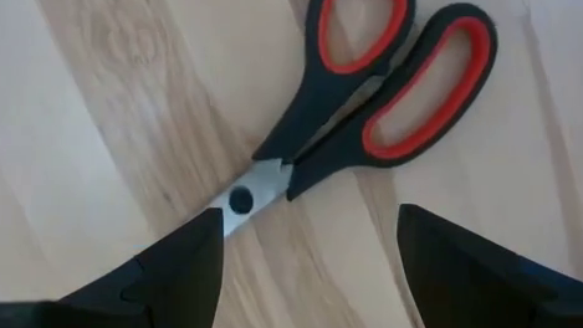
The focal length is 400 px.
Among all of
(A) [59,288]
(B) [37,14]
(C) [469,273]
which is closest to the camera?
(C) [469,273]

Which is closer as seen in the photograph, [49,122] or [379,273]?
[49,122]

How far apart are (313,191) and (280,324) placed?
6.4 cm

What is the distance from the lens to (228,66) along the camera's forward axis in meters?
0.16

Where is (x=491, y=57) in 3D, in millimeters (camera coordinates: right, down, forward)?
(82, -44, 166)

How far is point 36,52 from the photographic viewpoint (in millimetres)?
155

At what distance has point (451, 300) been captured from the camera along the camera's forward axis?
82 mm

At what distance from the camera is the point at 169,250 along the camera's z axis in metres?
0.08

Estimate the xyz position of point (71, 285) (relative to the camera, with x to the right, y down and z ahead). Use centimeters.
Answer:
(-9.7, 5.3, 17.4)

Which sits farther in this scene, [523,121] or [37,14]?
[523,121]

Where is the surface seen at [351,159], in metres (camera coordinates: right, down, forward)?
(0.024, -0.002, 0.168)

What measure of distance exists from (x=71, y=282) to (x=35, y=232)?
0.03 metres

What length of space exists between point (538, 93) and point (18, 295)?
243mm

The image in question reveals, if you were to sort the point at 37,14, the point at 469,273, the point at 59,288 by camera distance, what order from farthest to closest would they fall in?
1. the point at 59,288
2. the point at 37,14
3. the point at 469,273

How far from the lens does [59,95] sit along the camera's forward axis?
159mm

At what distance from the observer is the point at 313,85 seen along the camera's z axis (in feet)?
0.52

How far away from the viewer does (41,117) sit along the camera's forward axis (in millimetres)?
160

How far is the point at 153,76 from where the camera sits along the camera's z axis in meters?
0.16

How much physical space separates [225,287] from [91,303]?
128mm

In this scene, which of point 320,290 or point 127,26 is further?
point 320,290

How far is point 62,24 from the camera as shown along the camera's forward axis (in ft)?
0.50

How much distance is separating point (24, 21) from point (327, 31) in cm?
12.1

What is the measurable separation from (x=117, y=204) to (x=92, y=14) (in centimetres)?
7.8
